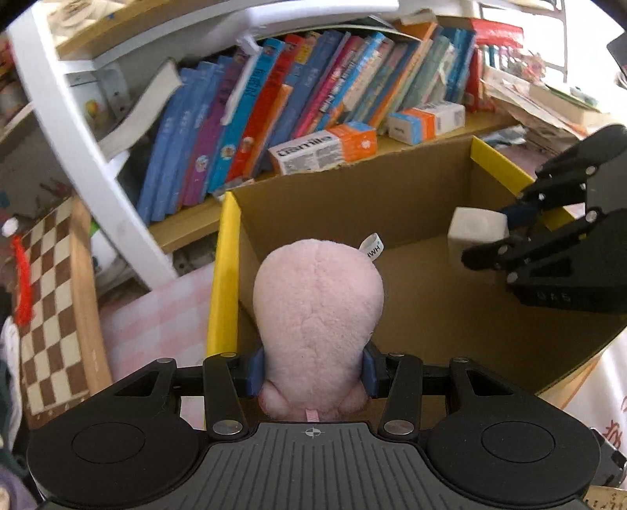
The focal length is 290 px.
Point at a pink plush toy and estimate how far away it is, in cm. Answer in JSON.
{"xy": [316, 314], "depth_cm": 12.0}
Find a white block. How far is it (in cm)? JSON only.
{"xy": [476, 231], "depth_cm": 17.2}
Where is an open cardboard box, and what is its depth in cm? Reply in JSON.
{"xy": [353, 204], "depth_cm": 24.3}
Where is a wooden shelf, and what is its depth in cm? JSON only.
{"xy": [188, 223], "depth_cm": 36.9}
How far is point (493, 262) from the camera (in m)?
0.157
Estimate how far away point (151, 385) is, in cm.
8.0
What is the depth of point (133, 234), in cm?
29.8
